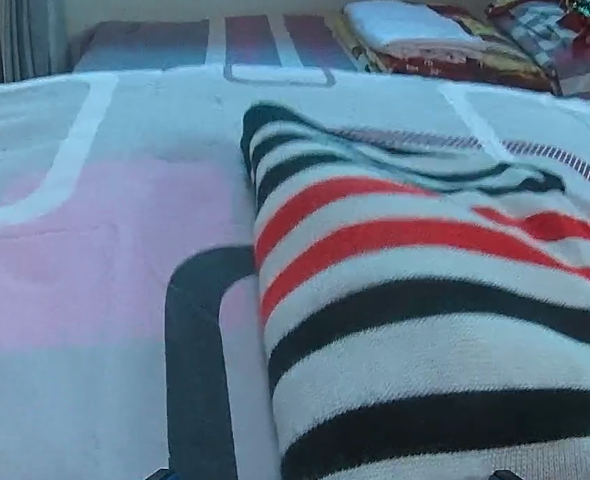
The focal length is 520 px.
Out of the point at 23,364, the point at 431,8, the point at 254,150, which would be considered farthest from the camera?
the point at 431,8

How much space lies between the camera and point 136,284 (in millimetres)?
250

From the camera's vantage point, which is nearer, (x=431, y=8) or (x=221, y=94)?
(x=221, y=94)

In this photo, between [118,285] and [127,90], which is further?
[127,90]

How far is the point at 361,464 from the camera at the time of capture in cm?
13.3

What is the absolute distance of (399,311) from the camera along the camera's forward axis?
0.17 m

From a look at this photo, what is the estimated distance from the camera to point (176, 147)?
1.194ft

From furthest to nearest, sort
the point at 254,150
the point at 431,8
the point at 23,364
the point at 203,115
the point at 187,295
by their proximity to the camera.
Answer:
1. the point at 431,8
2. the point at 203,115
3. the point at 254,150
4. the point at 187,295
5. the point at 23,364

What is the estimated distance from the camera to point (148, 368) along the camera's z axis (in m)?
0.21

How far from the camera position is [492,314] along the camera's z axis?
167mm

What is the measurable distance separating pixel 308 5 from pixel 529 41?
771 mm

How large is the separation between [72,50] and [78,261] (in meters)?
1.68

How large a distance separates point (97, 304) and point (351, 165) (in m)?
0.14

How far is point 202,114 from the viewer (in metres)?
0.41

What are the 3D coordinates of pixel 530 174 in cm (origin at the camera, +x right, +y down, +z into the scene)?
(13.3, -4.2, 28.0)

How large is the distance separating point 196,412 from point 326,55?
4.669ft

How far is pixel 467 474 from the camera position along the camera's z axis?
0.13m

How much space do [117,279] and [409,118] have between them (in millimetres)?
293

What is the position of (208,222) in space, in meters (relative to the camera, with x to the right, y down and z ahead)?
(-0.049, -0.011, 0.297)

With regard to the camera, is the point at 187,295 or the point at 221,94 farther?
the point at 221,94

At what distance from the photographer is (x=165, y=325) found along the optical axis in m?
0.23

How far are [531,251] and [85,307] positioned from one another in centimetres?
20.2

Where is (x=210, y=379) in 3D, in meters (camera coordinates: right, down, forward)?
(-0.035, 0.056, 0.208)
